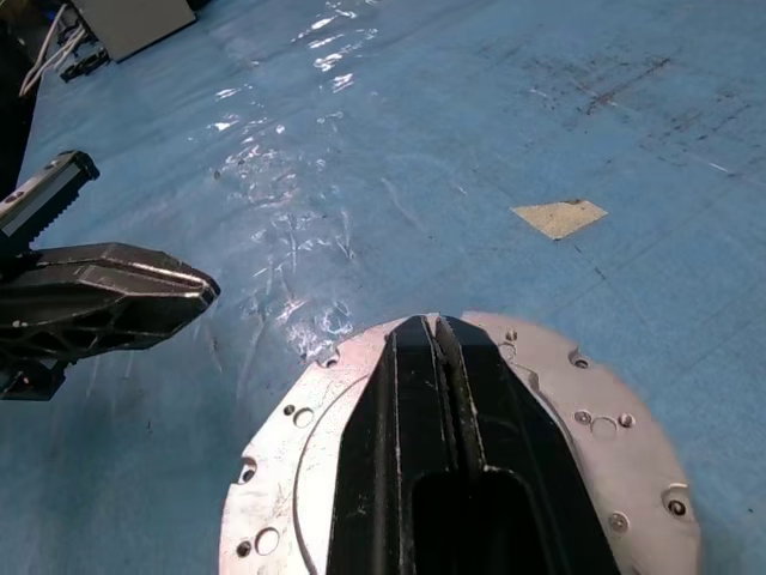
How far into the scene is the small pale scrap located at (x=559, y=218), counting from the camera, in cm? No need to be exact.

roughly 19 cm

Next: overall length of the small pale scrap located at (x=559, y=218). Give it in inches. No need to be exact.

roughly 1 in

